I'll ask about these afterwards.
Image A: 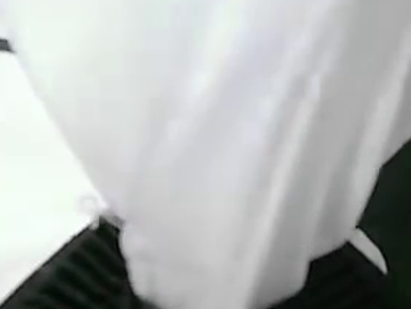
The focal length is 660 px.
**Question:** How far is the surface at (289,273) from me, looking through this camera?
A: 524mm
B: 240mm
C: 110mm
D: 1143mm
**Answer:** C

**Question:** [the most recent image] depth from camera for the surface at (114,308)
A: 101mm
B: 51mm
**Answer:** A

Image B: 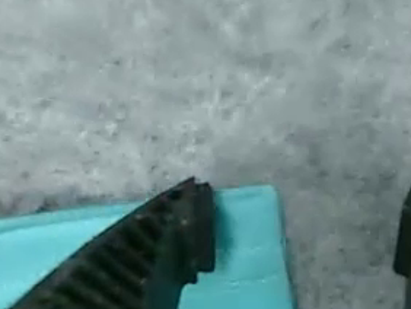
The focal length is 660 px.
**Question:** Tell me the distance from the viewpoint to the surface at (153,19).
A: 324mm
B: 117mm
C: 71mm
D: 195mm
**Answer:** B

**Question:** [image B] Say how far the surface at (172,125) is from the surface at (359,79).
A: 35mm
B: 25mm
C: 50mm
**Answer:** A

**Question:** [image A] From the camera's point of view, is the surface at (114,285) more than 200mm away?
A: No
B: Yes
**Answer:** A

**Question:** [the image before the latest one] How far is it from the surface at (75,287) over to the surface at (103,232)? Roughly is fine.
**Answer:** 15mm.

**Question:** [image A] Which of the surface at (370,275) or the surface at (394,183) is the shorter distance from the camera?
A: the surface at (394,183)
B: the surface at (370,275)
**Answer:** B

